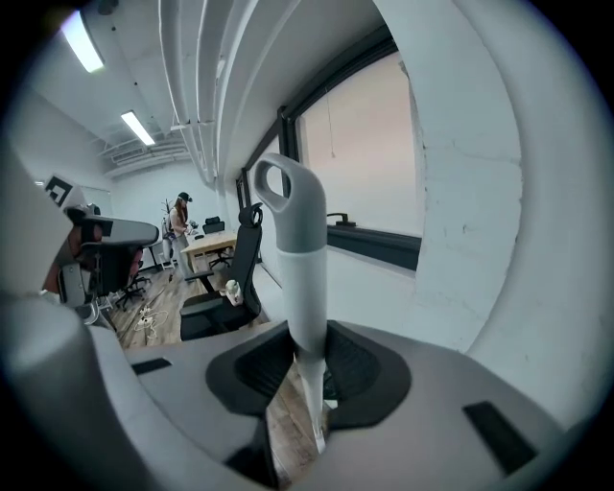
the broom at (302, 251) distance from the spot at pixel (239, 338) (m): 0.063
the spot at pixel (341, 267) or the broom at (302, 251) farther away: spot at pixel (341, 267)
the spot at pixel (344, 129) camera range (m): 0.545
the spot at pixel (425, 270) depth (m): 0.152
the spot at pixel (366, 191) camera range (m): 0.563
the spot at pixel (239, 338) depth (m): 0.071
